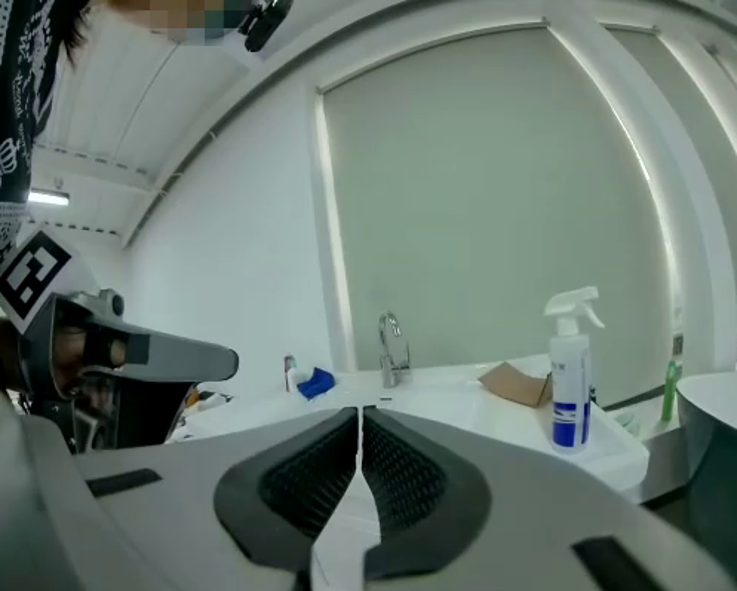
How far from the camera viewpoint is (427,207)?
3.037ft

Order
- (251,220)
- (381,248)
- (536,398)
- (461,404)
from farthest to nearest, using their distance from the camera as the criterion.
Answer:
1. (251,220)
2. (381,248)
3. (461,404)
4. (536,398)

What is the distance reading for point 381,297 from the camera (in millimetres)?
995

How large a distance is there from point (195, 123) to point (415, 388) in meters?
2.540

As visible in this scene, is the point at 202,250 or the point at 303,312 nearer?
the point at 303,312

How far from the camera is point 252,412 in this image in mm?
627

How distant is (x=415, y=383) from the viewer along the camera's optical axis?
70.6cm

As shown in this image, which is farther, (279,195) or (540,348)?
(279,195)

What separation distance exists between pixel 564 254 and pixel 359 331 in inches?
36.82

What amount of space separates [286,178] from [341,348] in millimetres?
905

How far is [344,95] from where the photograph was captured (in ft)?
3.719

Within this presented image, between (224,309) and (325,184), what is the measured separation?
941 millimetres

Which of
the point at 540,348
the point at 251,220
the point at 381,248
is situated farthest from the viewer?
the point at 251,220

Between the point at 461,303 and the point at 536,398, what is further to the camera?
the point at 461,303

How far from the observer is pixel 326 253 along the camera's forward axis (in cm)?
100.3

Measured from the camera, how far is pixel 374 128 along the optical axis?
1041 millimetres

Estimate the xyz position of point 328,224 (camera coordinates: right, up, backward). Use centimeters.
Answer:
(-19.7, 34.9, -105.7)

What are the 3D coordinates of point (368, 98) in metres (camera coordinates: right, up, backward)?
(0.007, 1.163, -1.065)

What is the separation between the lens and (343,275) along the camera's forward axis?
3.498 ft

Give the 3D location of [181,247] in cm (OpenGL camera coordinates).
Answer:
(-159.6, 41.9, -153.9)

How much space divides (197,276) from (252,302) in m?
0.712

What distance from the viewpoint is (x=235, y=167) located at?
4.164 feet

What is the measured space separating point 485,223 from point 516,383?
2.050 ft
